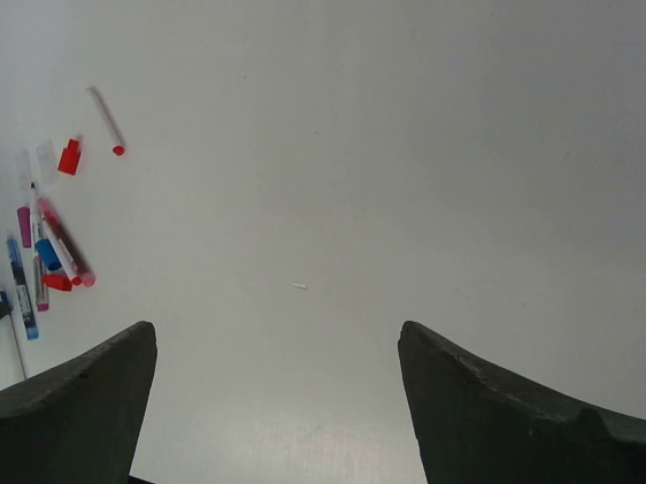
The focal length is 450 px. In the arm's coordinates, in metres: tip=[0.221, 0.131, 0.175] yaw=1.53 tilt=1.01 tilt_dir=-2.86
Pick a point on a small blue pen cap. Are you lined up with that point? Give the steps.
Small blue pen cap: pixel (44, 247)
Going straight down, the gripper lands at: (390, 309)
Gap right in the picture: about -0.339 m
Gap up in the picture: about 0.055 m
Picture right, in the arm's axes = (cos(yaw), sin(yaw)) = (cos(1.53), sin(1.53)) = (0.041, 0.999)
Picture up, in the arm's axes = (-sin(yaw), cos(yaw)) = (-0.999, 0.041)
Move = gap right * picture right + gap up * picture up = -0.339 * (0.041, 0.999) + 0.055 * (-0.999, 0.041) = (-0.069, -0.336) m
New position = tip + move = (0.221, 0.131) + (-0.069, -0.336) = (0.152, -0.205) m
Distance to move = sqrt((-0.069)^2 + (-0.336)^2) = 0.343 m
Lined up (within 0.02 m)? 0.343 >= 0.02, so no
